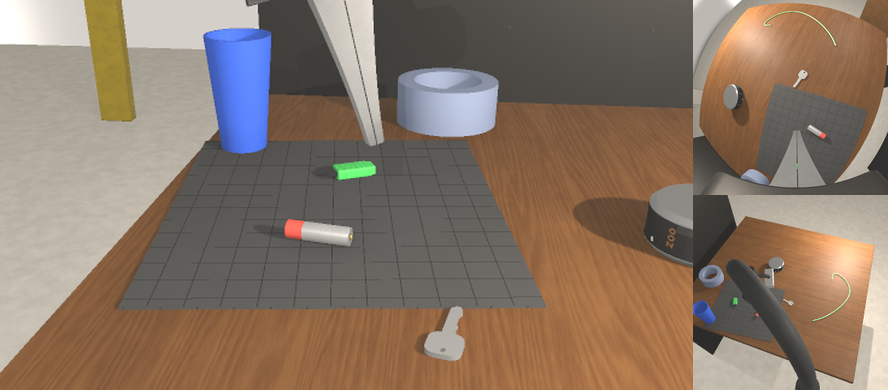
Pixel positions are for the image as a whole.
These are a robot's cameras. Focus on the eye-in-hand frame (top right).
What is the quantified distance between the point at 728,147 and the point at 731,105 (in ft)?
0.725

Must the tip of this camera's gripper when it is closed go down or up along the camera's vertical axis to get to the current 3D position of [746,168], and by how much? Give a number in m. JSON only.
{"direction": "down", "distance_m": 0.234}

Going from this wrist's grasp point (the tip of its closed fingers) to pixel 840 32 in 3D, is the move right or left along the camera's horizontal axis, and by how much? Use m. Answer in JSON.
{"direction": "right", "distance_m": 0.150}

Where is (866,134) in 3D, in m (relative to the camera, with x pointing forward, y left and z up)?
(0.184, -0.211, -0.108)

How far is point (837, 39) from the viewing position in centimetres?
22.3

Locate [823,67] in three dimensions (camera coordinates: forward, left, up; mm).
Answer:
(230, -89, 81)

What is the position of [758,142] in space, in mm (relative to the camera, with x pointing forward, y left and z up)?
(266, 108, -145)

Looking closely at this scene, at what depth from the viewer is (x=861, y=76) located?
0.655 ft

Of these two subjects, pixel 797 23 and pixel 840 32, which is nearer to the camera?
pixel 840 32

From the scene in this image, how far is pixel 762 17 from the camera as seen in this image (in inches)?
12.32

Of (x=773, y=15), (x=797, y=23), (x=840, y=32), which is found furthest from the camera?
(x=773, y=15)

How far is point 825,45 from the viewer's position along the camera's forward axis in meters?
0.231

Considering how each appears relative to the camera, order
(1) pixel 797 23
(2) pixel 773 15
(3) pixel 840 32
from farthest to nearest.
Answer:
(2) pixel 773 15 > (1) pixel 797 23 > (3) pixel 840 32

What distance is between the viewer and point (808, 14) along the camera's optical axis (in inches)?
9.83

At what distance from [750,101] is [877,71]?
41.3 centimetres

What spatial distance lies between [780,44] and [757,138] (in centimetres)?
31.2

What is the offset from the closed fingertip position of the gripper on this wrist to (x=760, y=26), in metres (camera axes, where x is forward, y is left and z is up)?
(0.152, 0.151, 0.367)

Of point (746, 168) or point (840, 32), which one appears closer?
point (840, 32)

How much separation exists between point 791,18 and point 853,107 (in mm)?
383

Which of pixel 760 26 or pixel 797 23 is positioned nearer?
pixel 797 23

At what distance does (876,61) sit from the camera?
0.605ft

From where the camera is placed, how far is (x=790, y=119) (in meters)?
0.241

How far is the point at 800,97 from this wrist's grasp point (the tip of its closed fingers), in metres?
0.106

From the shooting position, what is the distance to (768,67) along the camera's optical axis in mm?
272

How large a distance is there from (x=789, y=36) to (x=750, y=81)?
20.0 centimetres

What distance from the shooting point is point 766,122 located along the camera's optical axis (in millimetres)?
260

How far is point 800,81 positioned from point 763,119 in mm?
157
